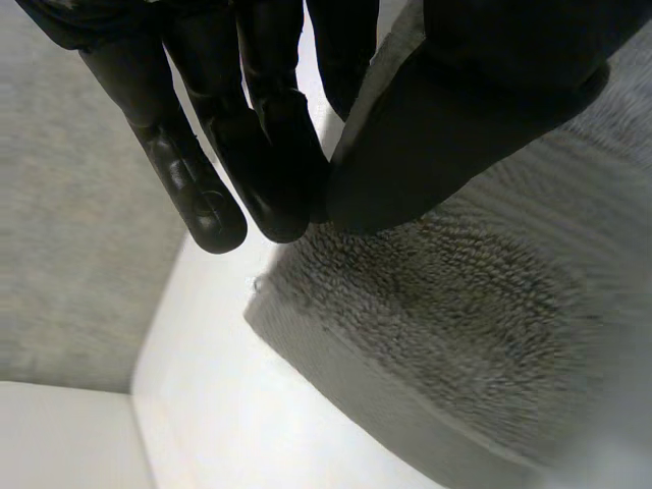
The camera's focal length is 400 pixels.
real distance pixel column 44, row 470 to pixel column 193, row 466 (cm) ... 18
true distance pixel column 271, row 440 to pixel column 67, row 442 (cm) ... 33
pixel column 271, row 440 distance from viewpoint (cm) ... 31
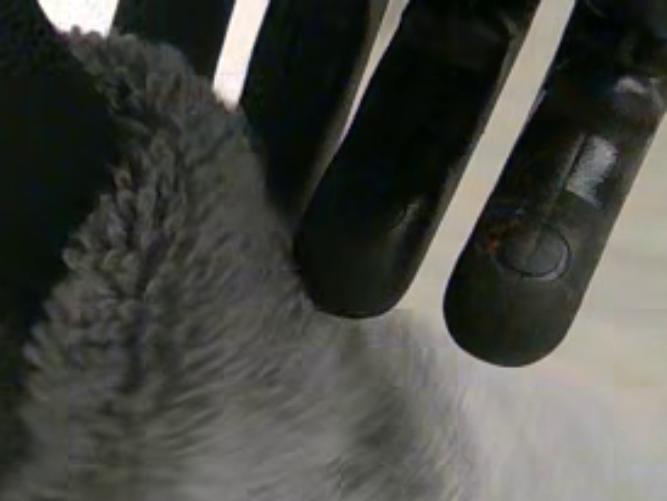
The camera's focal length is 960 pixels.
real distance pixel column 480, row 20 to pixel column 351, row 261 (cm) ... 4
true distance pixel column 312, row 139 to pixel column 648, row 312 (cm) ... 58
pixel column 290, row 132 distance from viewpoint (cm) ... 14
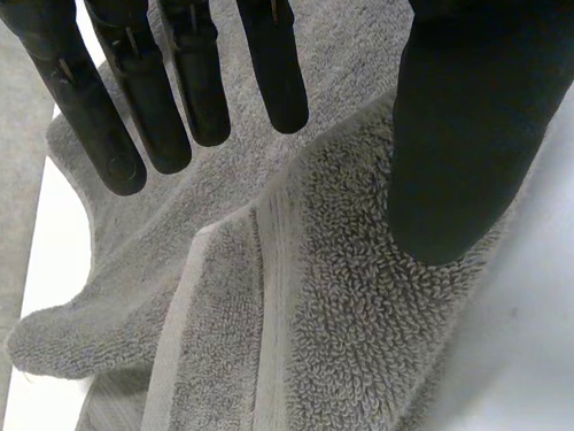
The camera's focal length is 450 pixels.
real distance pixel column 552, row 206 to pixel column 40, row 390 (cm) ... 48
true distance pixel column 533, row 306 to pixel column 573, row 210 (cm) ... 3
pixel column 555, row 345 distance from viewpoint (cm) ... 14
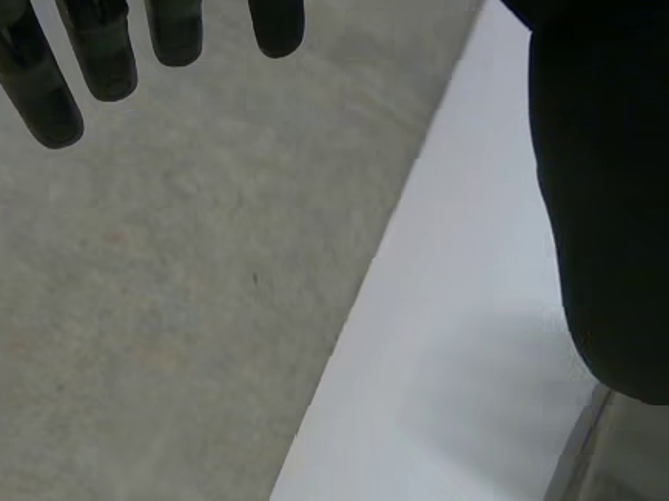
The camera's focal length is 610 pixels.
real distance pixel column 104, row 361 to pixel column 538, row 244 (cm) ... 38
true distance pixel column 245, row 130 to pixel column 185, row 469 (cm) ... 32
pixel column 538, row 244 distance from viewpoint (cm) ... 36
